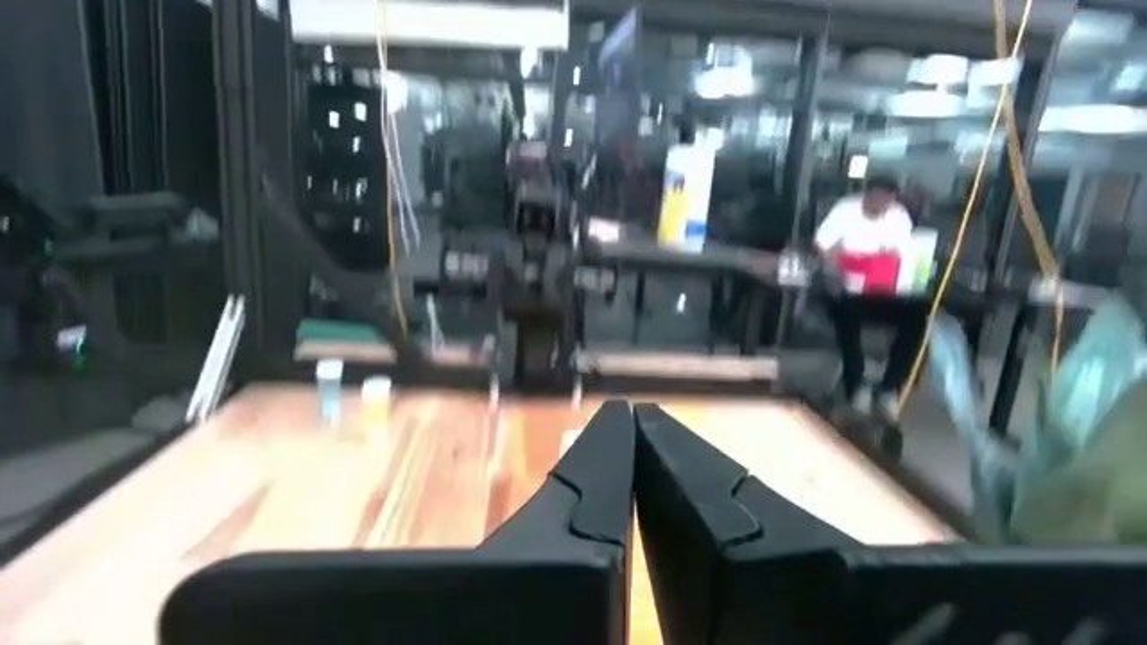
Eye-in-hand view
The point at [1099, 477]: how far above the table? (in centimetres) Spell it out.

Eighteen centimetres

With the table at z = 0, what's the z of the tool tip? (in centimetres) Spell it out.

Twenty-four centimetres

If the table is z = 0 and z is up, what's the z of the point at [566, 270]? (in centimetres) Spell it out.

Nineteen centimetres

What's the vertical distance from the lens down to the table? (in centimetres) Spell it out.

Twenty-nine centimetres

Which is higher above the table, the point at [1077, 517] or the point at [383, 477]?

The point at [1077, 517]

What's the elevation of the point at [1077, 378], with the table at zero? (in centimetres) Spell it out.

Twenty centimetres

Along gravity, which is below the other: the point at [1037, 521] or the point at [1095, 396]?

The point at [1037, 521]

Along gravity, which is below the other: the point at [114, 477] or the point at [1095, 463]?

The point at [114, 477]

